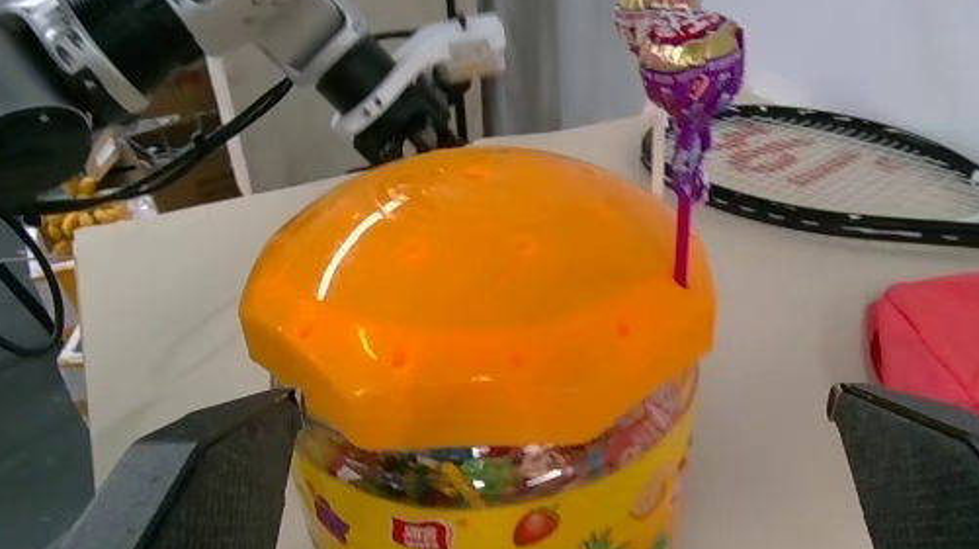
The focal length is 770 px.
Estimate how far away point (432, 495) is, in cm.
20.7
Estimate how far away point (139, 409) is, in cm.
46.2
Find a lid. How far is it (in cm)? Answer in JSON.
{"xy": [475, 294], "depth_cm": 19.6}
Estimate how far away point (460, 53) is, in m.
0.441
